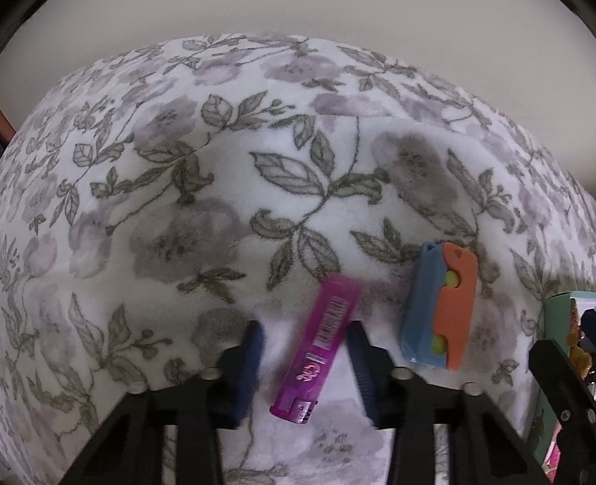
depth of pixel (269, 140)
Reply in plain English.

The distance between the lens and pixel (269, 140) is 16.2 cm.

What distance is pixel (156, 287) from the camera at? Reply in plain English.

Pixel (156, 287) sits 12.6 cm from the camera.

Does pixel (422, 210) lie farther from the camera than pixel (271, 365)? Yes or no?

Yes

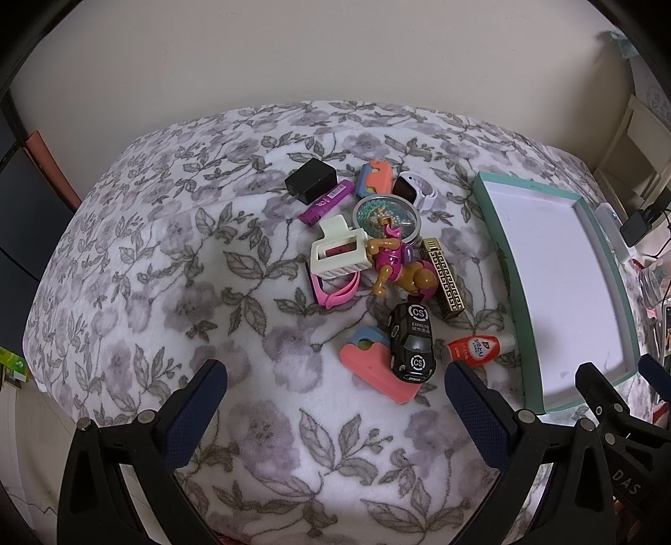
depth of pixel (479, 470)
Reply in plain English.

The distance between the lens and pixel (479, 470) is 15.8 cm.

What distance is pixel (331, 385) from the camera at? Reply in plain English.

Pixel (331, 385) sits 20.7 cm from the camera.

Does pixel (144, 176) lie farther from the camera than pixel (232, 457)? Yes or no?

Yes

